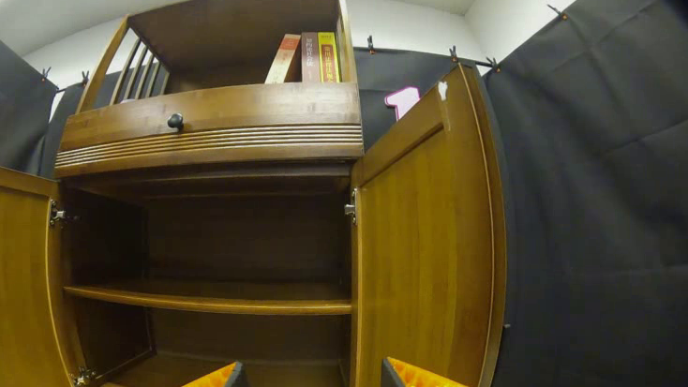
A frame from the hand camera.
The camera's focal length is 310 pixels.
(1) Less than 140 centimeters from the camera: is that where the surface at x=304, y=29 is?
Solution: yep
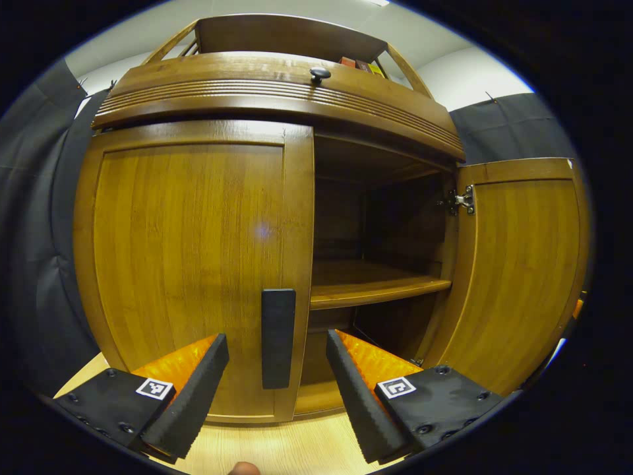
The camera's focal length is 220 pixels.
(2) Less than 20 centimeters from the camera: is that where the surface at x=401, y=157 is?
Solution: nope
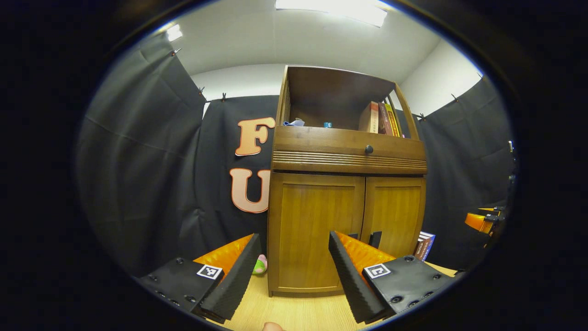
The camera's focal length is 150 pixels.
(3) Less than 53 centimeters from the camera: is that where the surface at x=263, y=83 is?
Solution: nope
